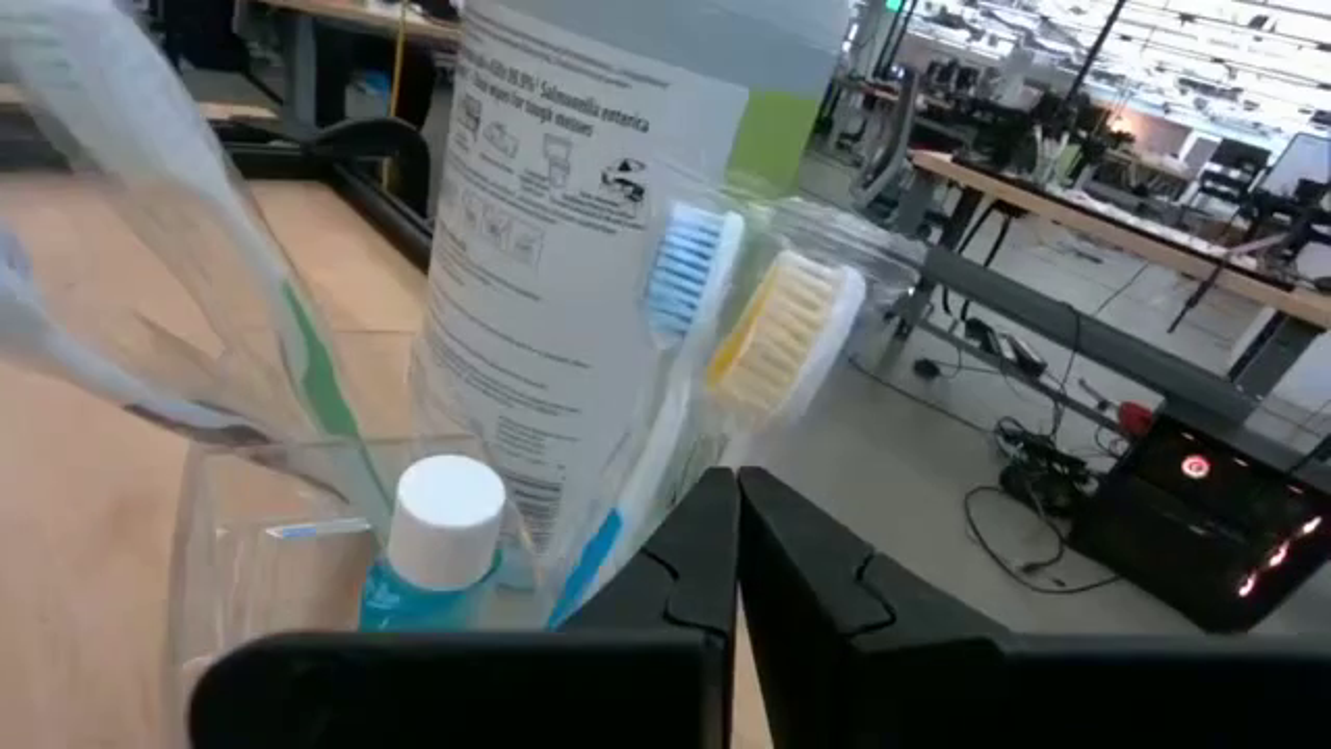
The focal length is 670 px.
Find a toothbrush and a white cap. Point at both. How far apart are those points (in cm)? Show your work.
Toothbrush: at (774, 360), depth ≈ 12.0 cm
White cap: at (450, 487), depth ≈ 14.1 cm
Gap across the image ≈ 7.0 cm
Depth gap = 14.1 - 12.0 = 2.1 cm
Distance = √(gap across the image² + depth gap²) = √(7.0² + 2.1²) = 7.3 cm
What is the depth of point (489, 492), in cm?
14.3
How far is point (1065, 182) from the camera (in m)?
2.401
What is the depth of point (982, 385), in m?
2.855
